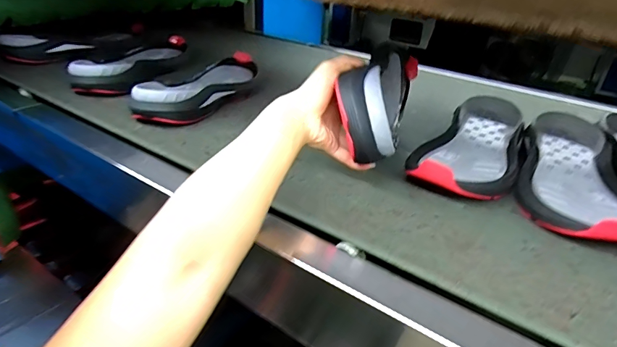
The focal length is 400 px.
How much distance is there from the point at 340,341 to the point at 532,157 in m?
0.406

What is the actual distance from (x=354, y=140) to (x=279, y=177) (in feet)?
0.293

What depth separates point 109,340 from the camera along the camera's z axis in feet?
0.727

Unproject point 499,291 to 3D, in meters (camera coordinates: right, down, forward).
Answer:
(0.162, 0.100, 0.329)

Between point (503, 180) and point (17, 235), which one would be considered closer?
point (503, 180)

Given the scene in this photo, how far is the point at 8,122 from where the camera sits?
2.661 ft

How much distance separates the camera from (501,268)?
35.4cm

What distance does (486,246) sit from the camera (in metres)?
0.380

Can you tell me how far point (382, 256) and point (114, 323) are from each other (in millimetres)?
224

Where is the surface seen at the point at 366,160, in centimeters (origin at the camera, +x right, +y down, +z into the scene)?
(6.2, -1.3, 43.0)

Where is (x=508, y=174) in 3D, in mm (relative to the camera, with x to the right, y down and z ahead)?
(239, 2, 473)

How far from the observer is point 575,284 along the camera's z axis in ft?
1.111

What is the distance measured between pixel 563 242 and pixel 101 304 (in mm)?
409

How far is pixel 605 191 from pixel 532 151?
98 millimetres

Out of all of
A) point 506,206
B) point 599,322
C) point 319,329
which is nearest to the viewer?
point 599,322

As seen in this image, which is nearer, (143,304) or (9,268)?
(143,304)

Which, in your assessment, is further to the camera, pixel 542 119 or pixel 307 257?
pixel 542 119

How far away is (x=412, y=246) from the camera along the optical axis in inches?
14.78

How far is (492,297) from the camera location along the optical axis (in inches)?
12.68

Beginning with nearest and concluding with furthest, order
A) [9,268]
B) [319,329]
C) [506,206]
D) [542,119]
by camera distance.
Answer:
[506,206] → [542,119] → [319,329] → [9,268]

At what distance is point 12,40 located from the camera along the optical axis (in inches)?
32.56

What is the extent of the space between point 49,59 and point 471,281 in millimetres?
899

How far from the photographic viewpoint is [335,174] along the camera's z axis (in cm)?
49.6
